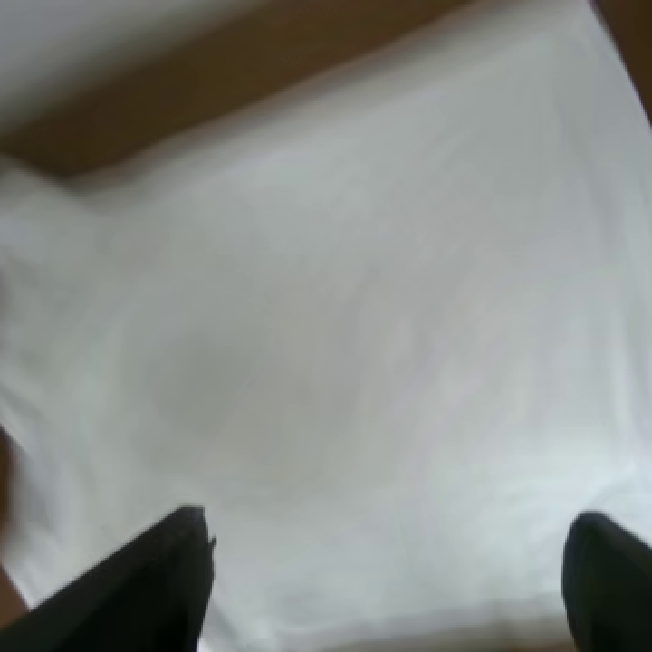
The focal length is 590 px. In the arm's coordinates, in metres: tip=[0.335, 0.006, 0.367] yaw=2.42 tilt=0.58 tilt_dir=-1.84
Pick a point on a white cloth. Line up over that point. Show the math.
White cloth: pixel (345, 332)
Going straight down, the gripper lands at: (522, 407)
Offset right in the image ≈ -0.151 m
Offset up in the image ≈ 0.063 m
Image right, in the arm's axes = (cos(yaw), sin(yaw)) = (cos(2.42), sin(2.42)) = (-0.751, 0.661)
Image up, in the arm's axes = (-sin(yaw), cos(yaw)) = (-0.661, -0.751)
Move = offset right × image right + offset up × image up = -0.151 × (-0.751, 0.661) + 0.063 × (-0.661, -0.751) = (0.072, -0.147) m
Target = tip + move = (0.335, 0.006) + (0.072, -0.147) = (0.407, -0.141) m
Length of the move = √(0.072² + (-0.147)²) = 0.164 m
Already lined up (within 0.02 m)? 0.164 ≥ 0.02, so no
